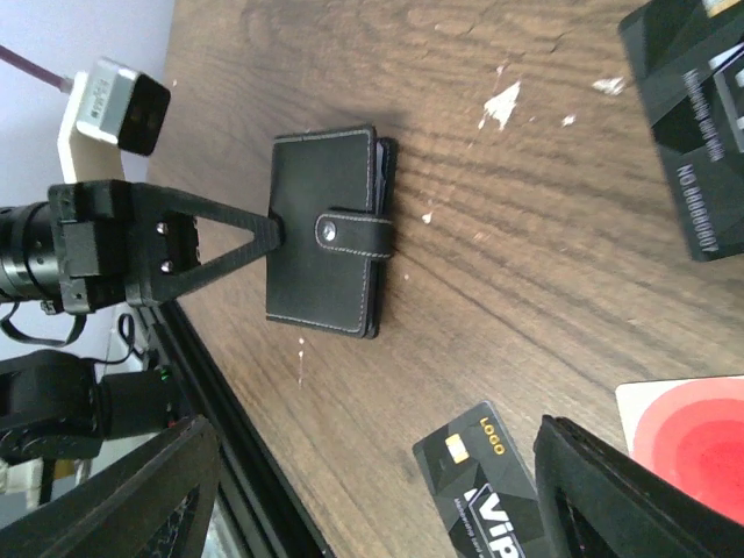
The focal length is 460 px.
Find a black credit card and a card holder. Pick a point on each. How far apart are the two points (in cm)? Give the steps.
Black credit card: pixel (479, 481), depth ~ 18.9 cm
Card holder: pixel (331, 177), depth ~ 23.3 cm
Offset across the image ~ 15.2 cm
Depth offset = 23.3 - 18.9 = 4.4 cm
Straight-line distance = sqrt(offset across the image**2 + depth offset**2) = sqrt(15.2**2 + 4.4**2) = 15.8 cm
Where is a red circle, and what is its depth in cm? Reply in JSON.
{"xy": [688, 441], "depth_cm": 13.3}
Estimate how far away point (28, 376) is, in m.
0.37
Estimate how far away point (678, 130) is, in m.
0.14
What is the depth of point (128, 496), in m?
0.06
